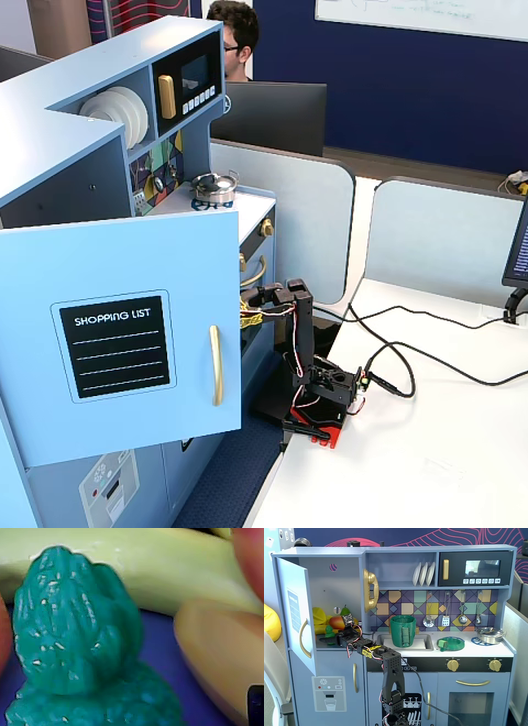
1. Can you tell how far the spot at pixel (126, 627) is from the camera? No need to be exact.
11 cm
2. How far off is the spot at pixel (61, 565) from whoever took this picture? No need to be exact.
10 cm
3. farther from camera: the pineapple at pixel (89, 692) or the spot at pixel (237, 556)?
the spot at pixel (237, 556)
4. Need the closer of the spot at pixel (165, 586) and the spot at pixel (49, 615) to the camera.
the spot at pixel (49, 615)
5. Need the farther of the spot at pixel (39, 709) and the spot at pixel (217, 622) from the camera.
the spot at pixel (217, 622)
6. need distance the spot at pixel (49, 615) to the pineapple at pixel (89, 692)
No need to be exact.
2 cm
